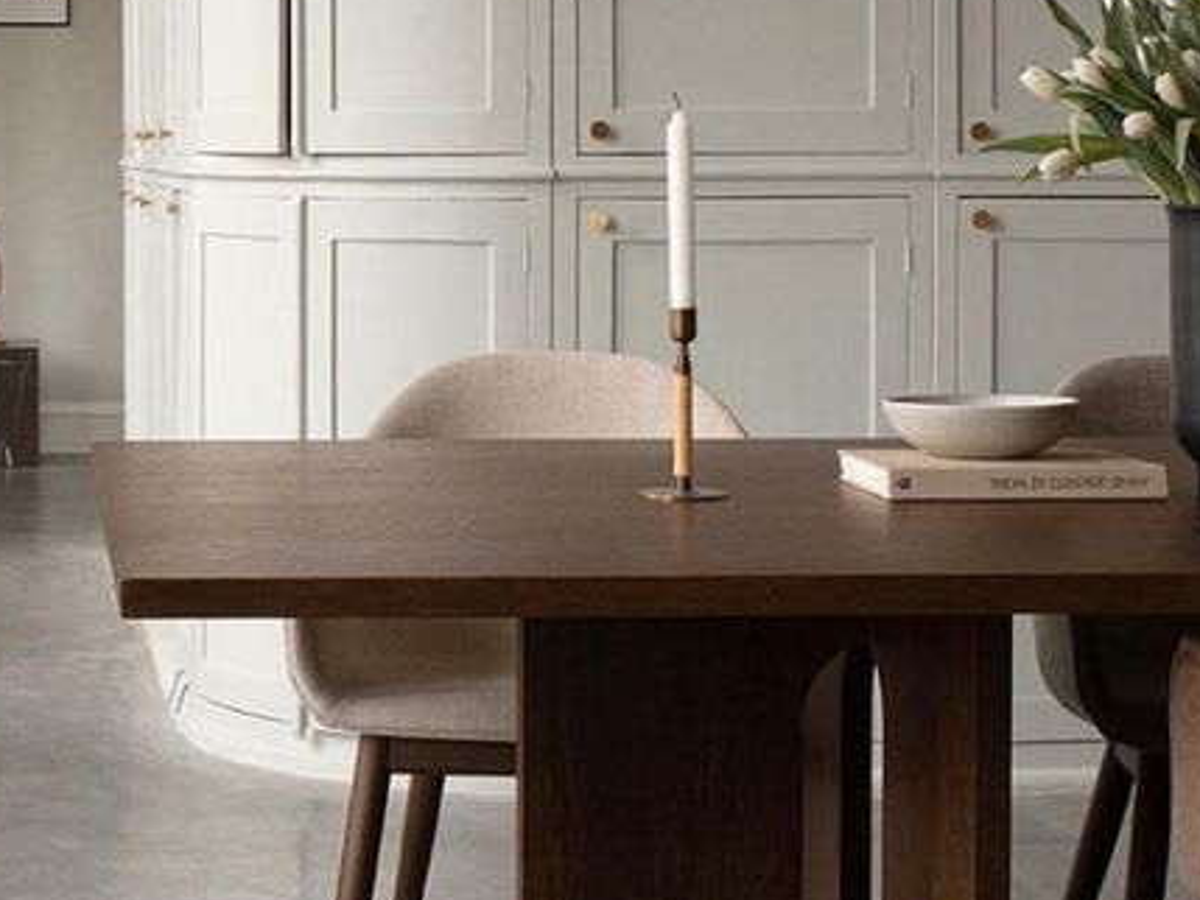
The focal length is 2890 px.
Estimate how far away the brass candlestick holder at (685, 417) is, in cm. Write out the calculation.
Edge pixels: (693, 306), (671, 503)
Actual span ≈ 17.8 cm
Apparent span = √((693 - 671)² + (503 - 306)²) = 198 px
Distance from the camera = focal length × actual span / apparent span = 2890 × 17.8 / 198 = 259.8 cm
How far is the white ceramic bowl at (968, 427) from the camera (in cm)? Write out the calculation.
Edge pixels: (883, 415), (1076, 411)
Actual span ≈ 17.8 cm
Apparent span = √((1076 - 883)² + (415 - 411)²) = 193 px
Distance from the camera = focal length × actual span / apparent span = 2890 × 17.8 / 193 = 266.5 cm
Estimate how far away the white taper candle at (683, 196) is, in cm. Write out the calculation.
Edge pixels: (679, 108), (683, 312)
Actual span ≈ 17.9 cm
Apparent span = √((683 - 679)² + (312 - 108)²) = 204 px
Distance from the camera = focal length × actual span / apparent span = 2890 × 17.9 / 204 = 253.6 cm
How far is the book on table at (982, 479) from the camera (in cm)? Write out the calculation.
Edge pixels: (838, 477), (1168, 477)
Actual span ≈ 29.0 cm
Apparent span = 1168 - 838 = 330 px
Distance from the camera = focal length × actual span / apparent span = 2890 × 29.0 / 330 = 254.0 cm
